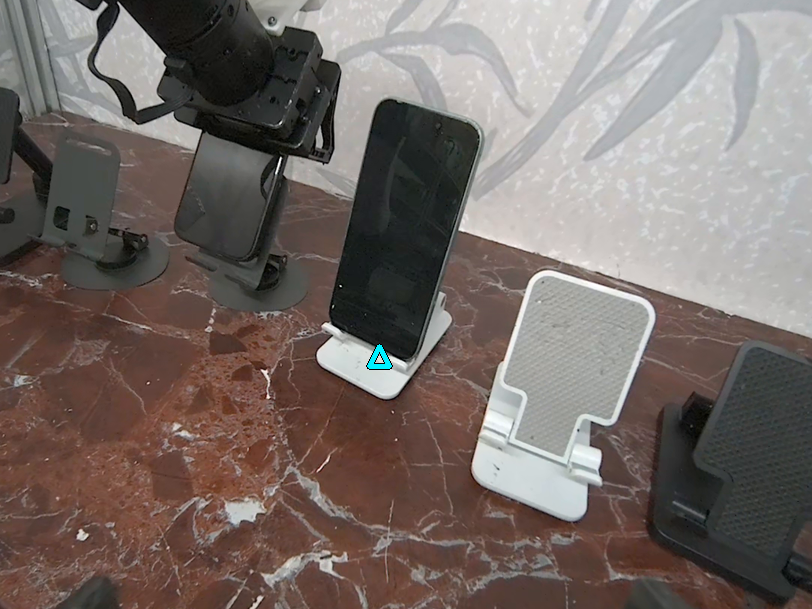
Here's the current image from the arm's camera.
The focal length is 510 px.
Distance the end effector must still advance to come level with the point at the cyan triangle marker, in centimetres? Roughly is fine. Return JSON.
{"answer_cm": 24}
